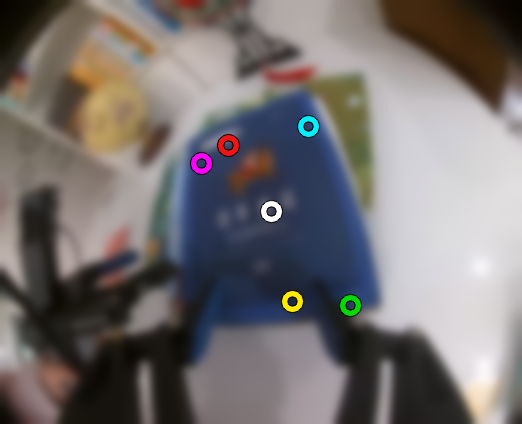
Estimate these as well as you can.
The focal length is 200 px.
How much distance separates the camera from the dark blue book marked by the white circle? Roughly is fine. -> Its depth is about 0.16 meters.
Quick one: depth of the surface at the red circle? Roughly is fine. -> 0.20 meters from the camera.
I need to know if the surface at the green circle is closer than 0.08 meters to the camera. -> no
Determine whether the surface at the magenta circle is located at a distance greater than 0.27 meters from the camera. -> no
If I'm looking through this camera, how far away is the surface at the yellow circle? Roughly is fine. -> Close to 0.13 meters.
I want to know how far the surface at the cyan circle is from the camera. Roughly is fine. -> Looks like 0.17 meters.
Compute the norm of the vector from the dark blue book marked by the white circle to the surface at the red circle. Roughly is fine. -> Approximately 0.10 meters.
